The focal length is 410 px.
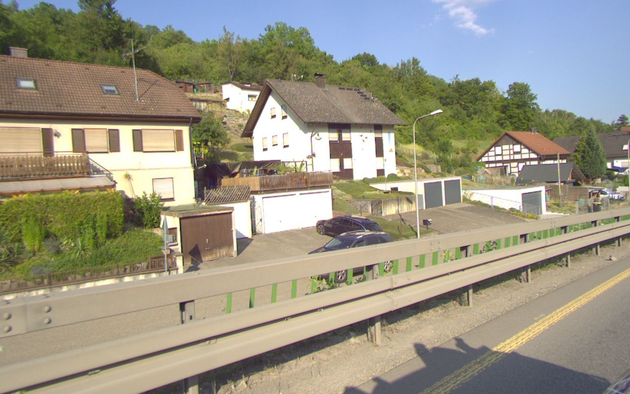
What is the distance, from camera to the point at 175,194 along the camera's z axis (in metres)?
23.9

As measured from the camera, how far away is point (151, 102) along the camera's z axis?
2362 cm

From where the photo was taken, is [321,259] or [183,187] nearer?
[321,259]

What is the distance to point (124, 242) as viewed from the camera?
18.2 meters

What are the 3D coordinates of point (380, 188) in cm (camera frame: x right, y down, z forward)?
(606, -75, 3865)

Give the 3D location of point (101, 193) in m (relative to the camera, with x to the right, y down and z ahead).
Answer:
(-9.46, -0.14, 17.75)

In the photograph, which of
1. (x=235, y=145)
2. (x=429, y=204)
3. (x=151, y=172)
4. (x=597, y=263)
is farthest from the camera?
(x=235, y=145)

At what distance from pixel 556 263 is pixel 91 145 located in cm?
2123

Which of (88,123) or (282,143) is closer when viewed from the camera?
(88,123)

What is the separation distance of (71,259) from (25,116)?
8069 mm

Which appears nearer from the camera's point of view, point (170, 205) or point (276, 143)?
point (170, 205)

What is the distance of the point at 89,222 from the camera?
56.7ft

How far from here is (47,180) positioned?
18.5 metres

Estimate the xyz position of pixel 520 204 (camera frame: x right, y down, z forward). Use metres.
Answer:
(17.87, 0.59, 37.15)

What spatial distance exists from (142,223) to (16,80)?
9.91 m

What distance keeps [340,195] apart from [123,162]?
61.1ft

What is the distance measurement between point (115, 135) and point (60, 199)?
598 centimetres

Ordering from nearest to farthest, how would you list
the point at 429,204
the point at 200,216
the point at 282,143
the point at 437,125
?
the point at 200,216 → the point at 429,204 → the point at 282,143 → the point at 437,125

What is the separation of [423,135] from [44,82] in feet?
207

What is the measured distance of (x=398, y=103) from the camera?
263ft

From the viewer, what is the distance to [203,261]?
19.7 meters

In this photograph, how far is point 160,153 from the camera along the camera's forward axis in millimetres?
23294

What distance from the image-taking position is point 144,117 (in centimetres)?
2233
